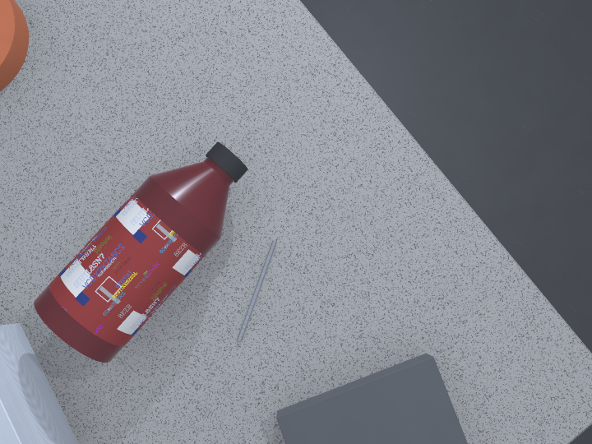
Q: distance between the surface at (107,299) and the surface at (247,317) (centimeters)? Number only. 10.8
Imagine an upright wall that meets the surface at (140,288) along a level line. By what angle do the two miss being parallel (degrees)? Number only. 53
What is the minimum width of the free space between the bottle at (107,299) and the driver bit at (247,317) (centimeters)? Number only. 4.1
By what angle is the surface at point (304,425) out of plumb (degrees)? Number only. 90
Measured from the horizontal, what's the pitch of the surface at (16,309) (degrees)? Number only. 0
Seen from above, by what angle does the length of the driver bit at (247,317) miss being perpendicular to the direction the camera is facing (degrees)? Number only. 71
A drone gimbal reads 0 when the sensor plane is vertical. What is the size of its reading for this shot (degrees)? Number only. 83
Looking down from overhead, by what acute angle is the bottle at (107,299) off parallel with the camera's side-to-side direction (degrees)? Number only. 49
